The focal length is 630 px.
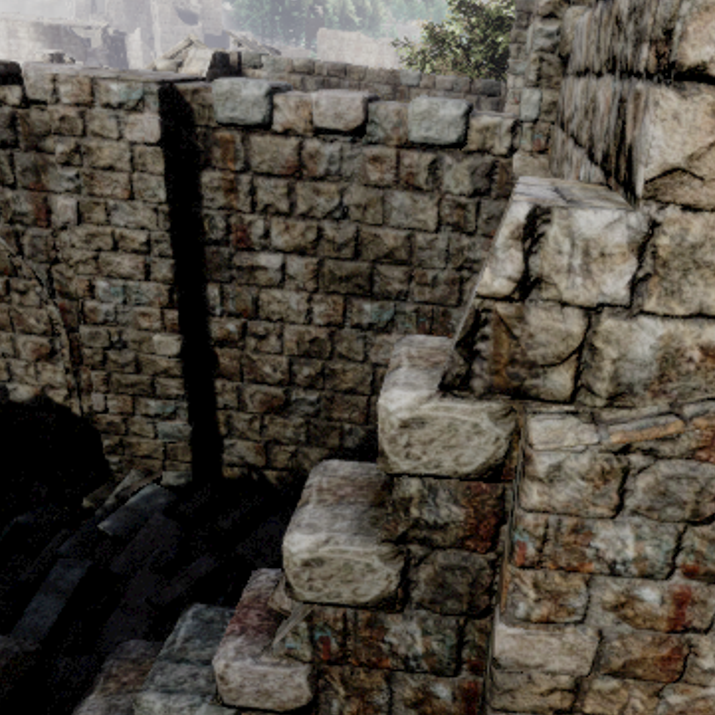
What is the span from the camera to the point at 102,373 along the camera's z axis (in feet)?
29.8

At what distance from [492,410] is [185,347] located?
21.0 feet

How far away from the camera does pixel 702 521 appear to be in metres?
2.63

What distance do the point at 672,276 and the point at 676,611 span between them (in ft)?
5.30

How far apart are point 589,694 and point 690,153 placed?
2.71m

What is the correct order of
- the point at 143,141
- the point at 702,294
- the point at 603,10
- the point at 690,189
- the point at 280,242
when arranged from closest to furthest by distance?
1. the point at 690,189
2. the point at 702,294
3. the point at 603,10
4. the point at 143,141
5. the point at 280,242

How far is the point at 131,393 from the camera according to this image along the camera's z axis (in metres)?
9.13

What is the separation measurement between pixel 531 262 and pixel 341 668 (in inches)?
107

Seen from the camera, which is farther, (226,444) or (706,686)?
(226,444)

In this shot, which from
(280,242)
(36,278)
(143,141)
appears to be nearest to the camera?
(143,141)

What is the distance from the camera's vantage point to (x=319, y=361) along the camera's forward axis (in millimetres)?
8756

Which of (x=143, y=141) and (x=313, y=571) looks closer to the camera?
(x=313, y=571)

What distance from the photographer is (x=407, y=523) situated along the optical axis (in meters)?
3.33

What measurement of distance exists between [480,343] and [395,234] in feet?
17.0

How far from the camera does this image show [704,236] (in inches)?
95.2

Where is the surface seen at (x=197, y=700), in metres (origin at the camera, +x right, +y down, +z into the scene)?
(-0.97, 2.15, 4.24)

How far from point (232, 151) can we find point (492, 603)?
6.15 meters

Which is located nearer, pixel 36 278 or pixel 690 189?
pixel 690 189

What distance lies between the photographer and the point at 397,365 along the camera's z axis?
331 centimetres

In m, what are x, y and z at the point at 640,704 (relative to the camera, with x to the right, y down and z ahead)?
(1.49, 1.81, 3.17)

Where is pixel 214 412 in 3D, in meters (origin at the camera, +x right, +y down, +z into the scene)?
(-1.94, 0.77, 9.44)

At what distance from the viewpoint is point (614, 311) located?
2.63m

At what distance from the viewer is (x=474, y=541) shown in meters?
3.30
